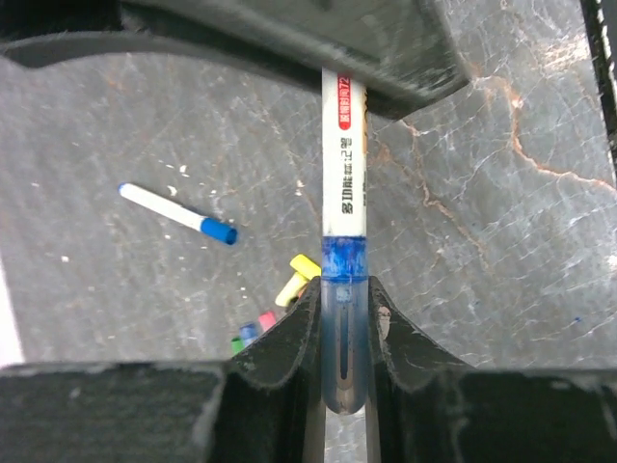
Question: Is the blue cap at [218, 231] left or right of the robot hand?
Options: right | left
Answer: left

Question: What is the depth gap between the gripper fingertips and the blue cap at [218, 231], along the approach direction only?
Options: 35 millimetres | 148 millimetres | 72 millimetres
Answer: 148 millimetres

